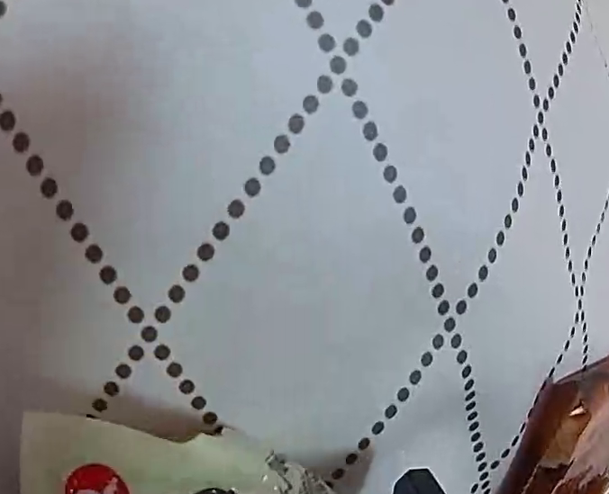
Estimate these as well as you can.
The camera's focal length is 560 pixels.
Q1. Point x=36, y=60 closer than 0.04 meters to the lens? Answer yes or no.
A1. no

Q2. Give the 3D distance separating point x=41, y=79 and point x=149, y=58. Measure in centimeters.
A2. 1.7 centimeters

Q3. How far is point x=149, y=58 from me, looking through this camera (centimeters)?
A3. 8.0 centimeters

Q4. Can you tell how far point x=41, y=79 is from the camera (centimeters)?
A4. 7.2 centimeters

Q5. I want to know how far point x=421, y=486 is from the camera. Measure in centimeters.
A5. 10.5 centimeters

